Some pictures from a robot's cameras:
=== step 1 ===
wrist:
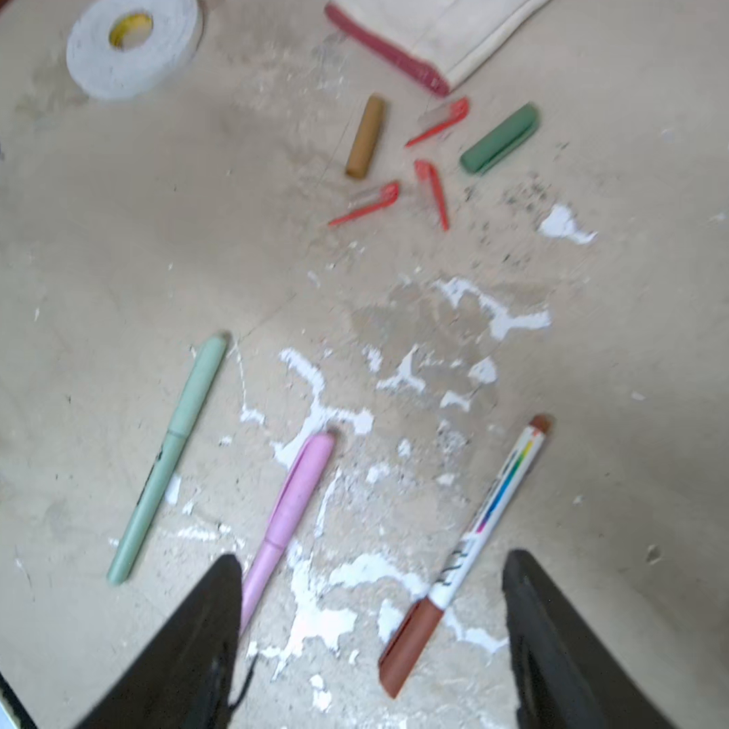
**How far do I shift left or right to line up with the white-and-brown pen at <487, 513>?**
From here, 0.057 m right.

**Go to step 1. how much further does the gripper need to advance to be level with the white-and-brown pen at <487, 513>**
Roughly 0.099 m.

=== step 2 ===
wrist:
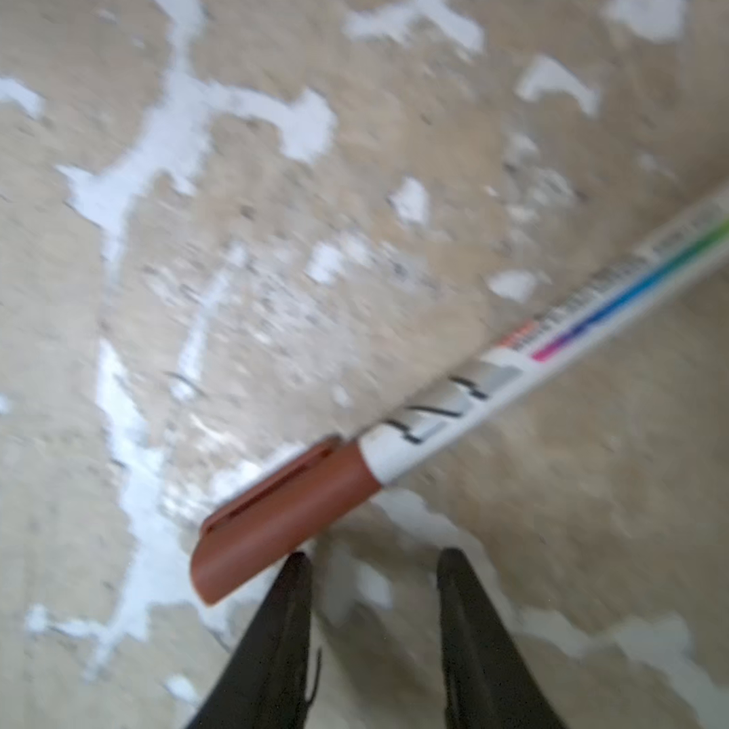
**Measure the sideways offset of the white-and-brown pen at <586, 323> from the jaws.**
My estimate is 0.042 m right.

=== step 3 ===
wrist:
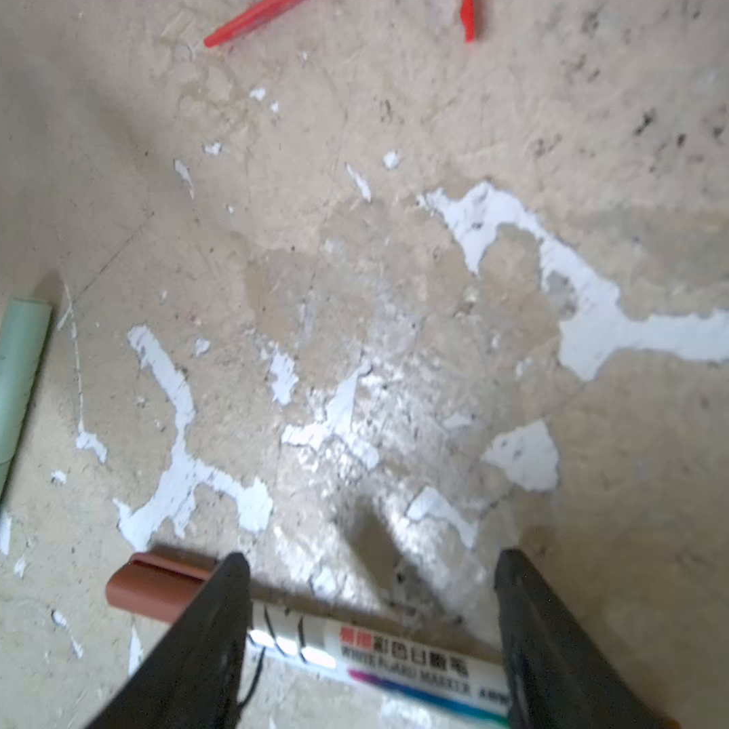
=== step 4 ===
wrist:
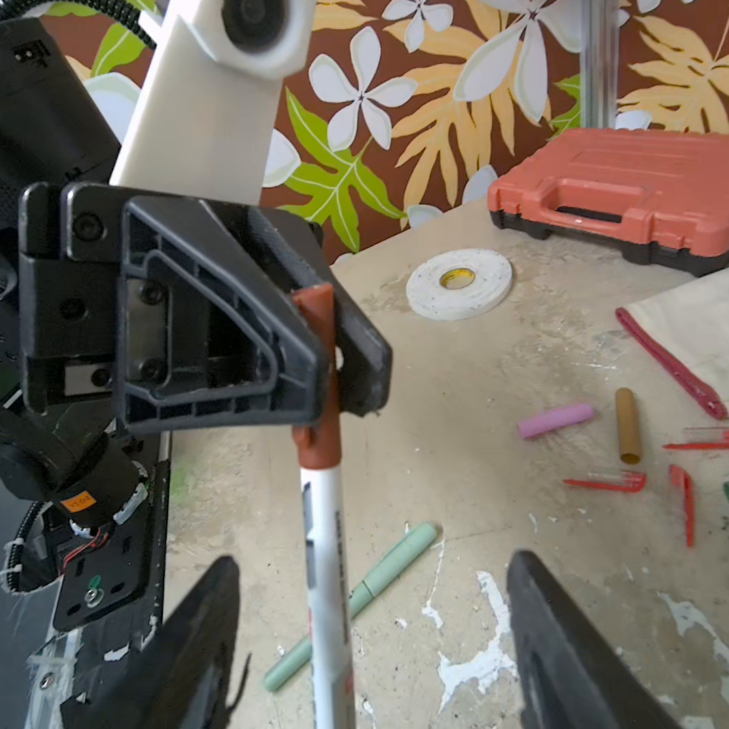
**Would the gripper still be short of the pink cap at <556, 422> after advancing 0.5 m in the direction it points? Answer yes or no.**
no

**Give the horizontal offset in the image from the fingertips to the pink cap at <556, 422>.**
Maybe 0.142 m right.

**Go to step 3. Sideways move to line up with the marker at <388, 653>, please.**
Roughly 0.004 m right.

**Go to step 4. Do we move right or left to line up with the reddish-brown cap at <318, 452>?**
Going by the photo, left.

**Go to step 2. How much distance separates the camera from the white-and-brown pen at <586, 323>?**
About 0.089 m from the camera.

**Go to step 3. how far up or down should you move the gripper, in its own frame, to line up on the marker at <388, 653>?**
The marker at <388, 653> is 0.023 m down.

